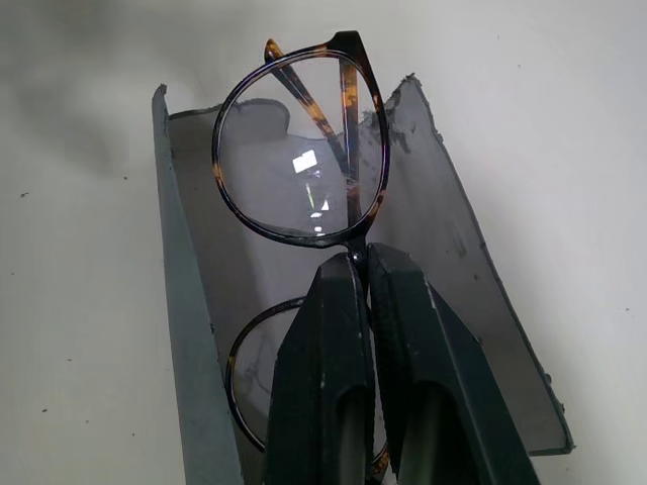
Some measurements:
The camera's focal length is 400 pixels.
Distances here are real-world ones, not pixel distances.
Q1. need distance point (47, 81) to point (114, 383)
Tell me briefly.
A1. roughly 5.8 inches

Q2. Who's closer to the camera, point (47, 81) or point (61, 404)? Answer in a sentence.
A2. Point (61, 404) is nearer the lens.

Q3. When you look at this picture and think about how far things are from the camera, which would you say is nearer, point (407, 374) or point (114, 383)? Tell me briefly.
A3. Should be point (407, 374).

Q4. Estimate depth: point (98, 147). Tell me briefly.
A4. 7.1 inches or so.

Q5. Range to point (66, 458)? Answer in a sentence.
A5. I'd say 5.2 inches.

